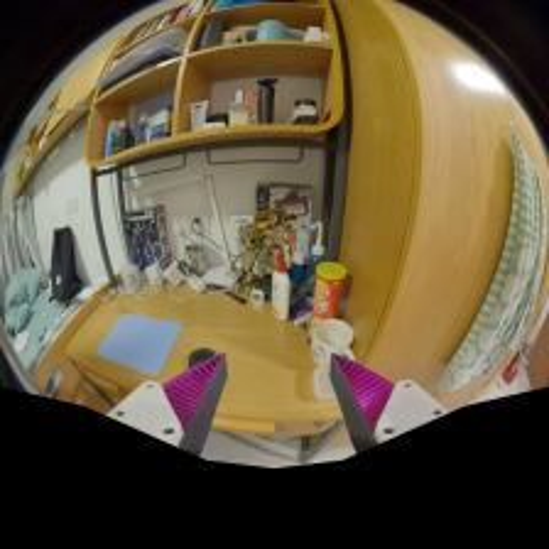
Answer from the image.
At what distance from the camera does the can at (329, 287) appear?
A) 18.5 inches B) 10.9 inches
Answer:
A
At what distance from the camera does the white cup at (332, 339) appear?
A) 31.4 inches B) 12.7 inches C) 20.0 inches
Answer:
C
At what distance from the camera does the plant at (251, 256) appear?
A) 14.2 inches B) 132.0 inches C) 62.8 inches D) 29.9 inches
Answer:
D
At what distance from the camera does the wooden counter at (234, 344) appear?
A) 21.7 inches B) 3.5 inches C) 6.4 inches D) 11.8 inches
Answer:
A
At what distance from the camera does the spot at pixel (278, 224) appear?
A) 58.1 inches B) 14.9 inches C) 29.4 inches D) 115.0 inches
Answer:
C
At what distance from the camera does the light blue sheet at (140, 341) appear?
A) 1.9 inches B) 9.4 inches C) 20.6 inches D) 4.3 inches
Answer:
C
